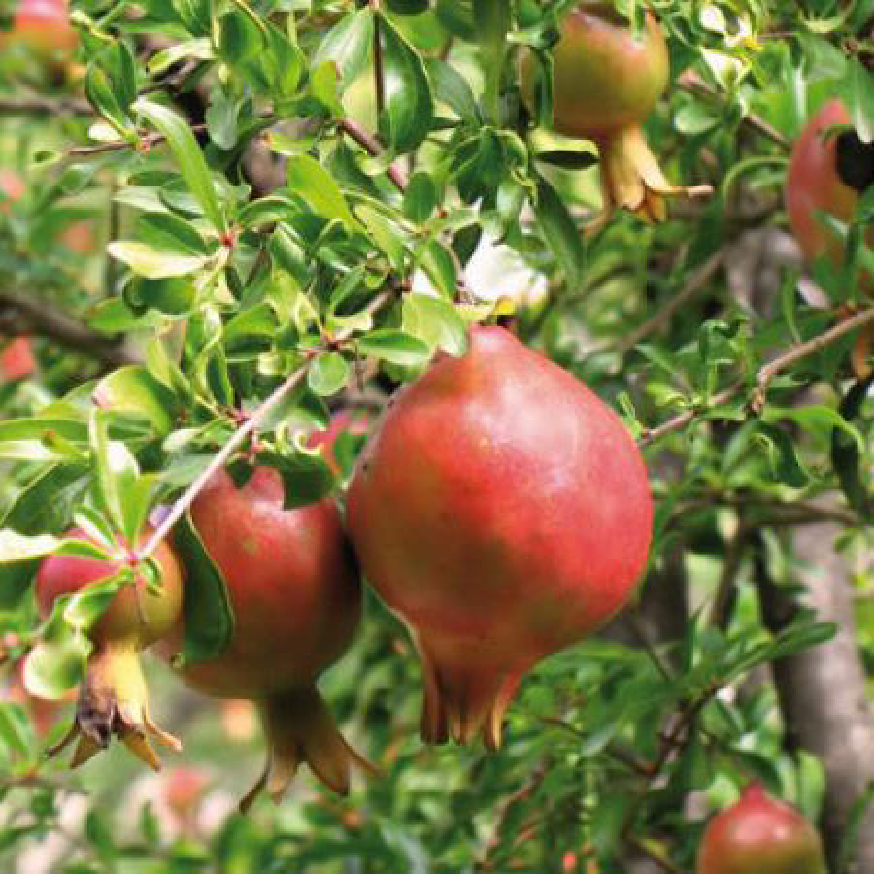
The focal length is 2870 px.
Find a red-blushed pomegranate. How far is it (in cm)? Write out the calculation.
Position in the image: (496, 523)
Edges: (469, 740), (515, 340)
Size in the image = √((515 - 469)² + (740 - 340)²) = 403 px
True size ≈ 10.1 cm
Distance = focal length × true size / size in the image = 2870 × 10.1 / 403 = 71.9 cm
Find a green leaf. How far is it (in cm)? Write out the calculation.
Position in the image: (201, 601)
Edges: (187, 515), (208, 659)
Size in the image = √((208 - 187)² + (659 - 515)²) = 146 px
True size ≈ 3.7 cm
Distance = focal length × true size / size in the image = 2870 × 3.7 / 146 = 72.7 cm
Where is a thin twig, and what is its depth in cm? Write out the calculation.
Position in the image: (220, 461)
Edges: (138, 558), (303, 366)
Size in the image = √((303 - 138)² + (558 - 366)²) = 253 px
True size ≈ 6.2 cm
Distance = focal length × true size / size in the image = 2870 × 6.2 / 253 = 70.3 cm
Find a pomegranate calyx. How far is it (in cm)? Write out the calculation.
Position in the image: (303, 744)
Edges: (278, 803), (313, 686)
Size in the image = √((313 - 278)² + (803 - 686)²) = 122 px
True size ≈ 3.4 cm
Distance = focal length × true size / size in the image = 2870 × 3.4 / 122 = 80.0 cm
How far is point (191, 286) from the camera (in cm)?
74.7
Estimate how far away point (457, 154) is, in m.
0.79
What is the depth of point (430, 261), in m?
0.75
